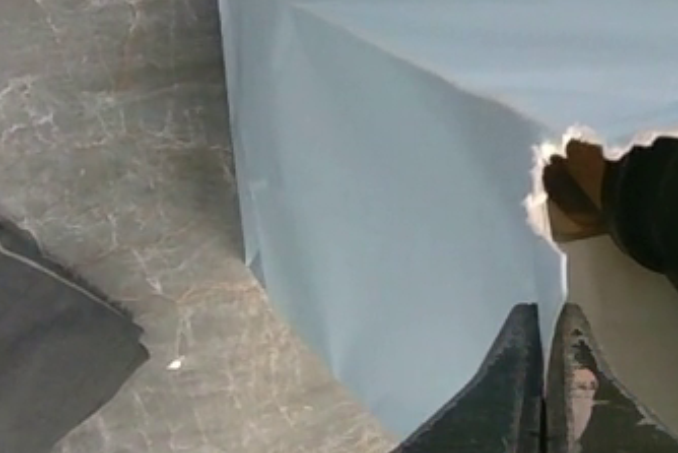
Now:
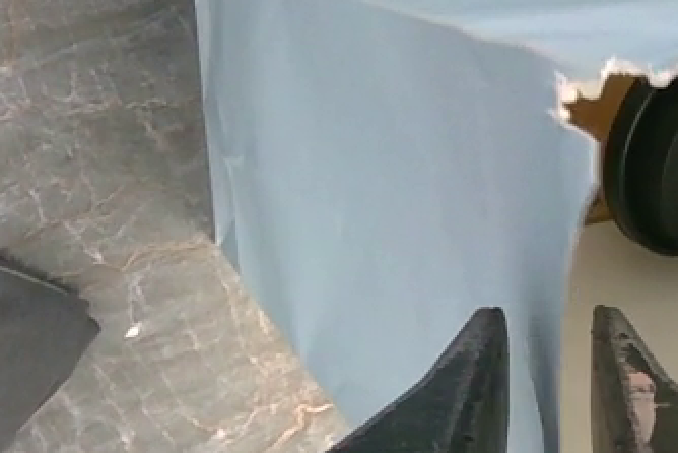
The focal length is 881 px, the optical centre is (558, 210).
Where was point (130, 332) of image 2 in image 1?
[174, 364]
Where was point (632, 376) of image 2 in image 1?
on the gripper
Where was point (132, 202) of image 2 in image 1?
[199, 238]
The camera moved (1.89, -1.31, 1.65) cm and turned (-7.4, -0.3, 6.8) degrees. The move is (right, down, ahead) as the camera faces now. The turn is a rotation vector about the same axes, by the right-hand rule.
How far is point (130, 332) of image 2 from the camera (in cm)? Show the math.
In image 1: (174, 364)
Lens distortion: small
With the camera's turn undone = (174, 364) rotated by (7.4, 0.3, -6.8) degrees = (200, 292)
Shift in x = 200 − 130 = 70 px
Pixels from centre = 200 − 558 = -358 px
Depth = (focal length × move right − pixels from centre × move ahead) / shift = (881 × 1.89 − (-358) × 1.65) / 70 = (1665.09 − (-590.7)) / 70 = 2255.79 / 70 = 32.2 cm
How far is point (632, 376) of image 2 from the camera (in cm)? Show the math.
In image 1: it moves with the camera, so can't triangulate
Estimated depth ≈ 10.6 cm
